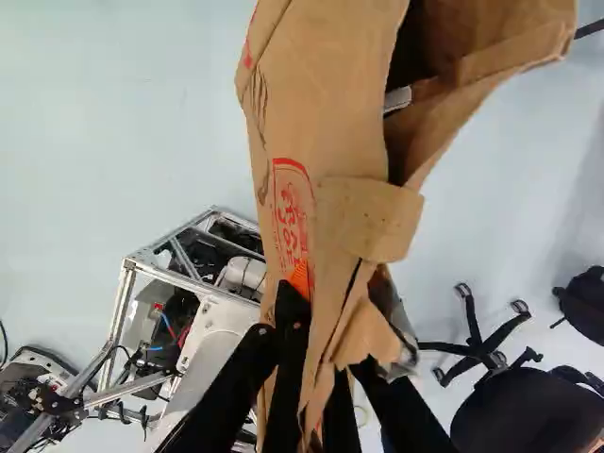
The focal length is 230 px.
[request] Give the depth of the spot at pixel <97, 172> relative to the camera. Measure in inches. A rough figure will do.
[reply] 36 in.
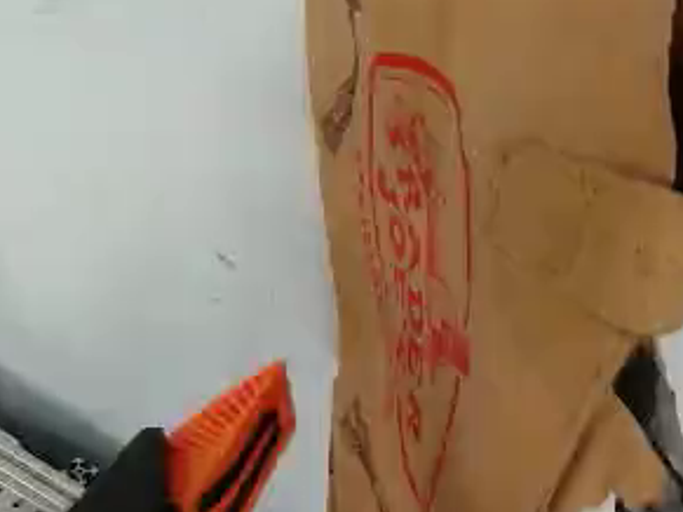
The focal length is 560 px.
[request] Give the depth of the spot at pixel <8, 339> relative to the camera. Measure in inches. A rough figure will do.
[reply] 21 in.
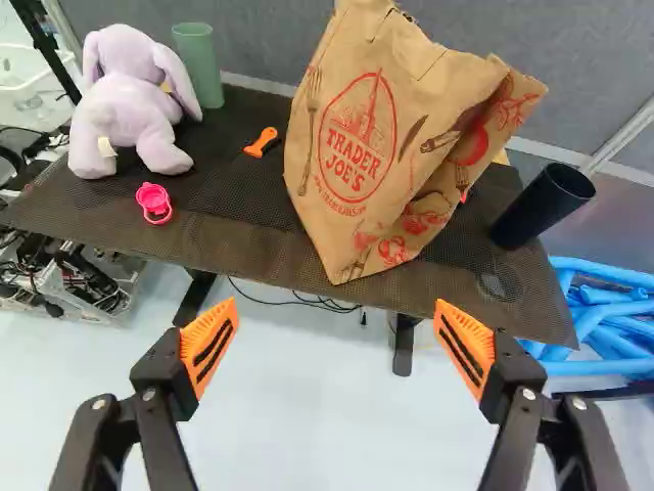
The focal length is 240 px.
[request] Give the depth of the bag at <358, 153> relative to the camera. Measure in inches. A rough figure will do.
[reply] 15 in.
